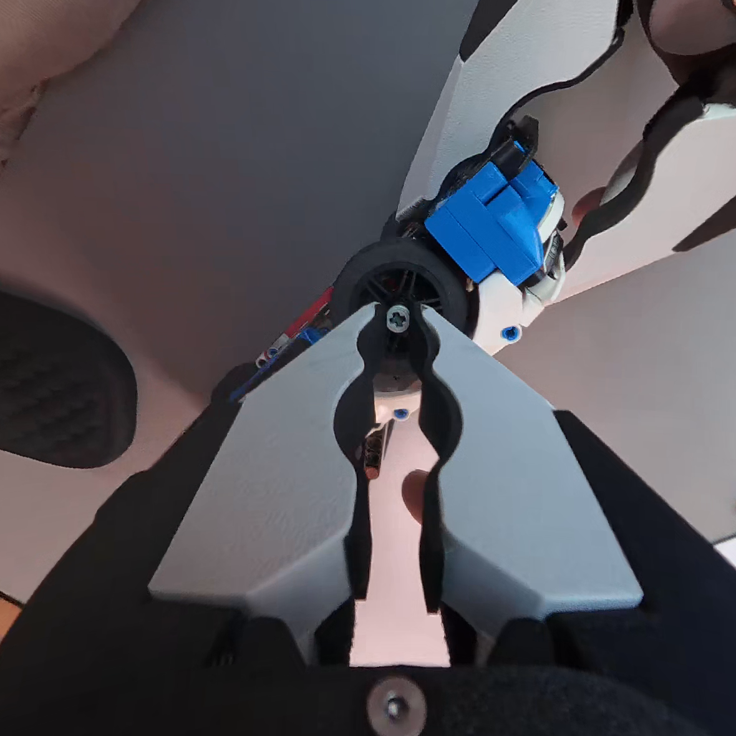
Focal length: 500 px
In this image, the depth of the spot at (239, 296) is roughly 30.1 centimetres.
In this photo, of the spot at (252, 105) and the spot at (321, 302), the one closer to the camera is the spot at (321, 302).
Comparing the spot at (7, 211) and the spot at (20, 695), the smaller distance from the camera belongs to the spot at (20, 695).
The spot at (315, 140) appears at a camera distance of 24.5 centimetres.
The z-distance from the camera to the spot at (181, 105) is 24.7 centimetres.
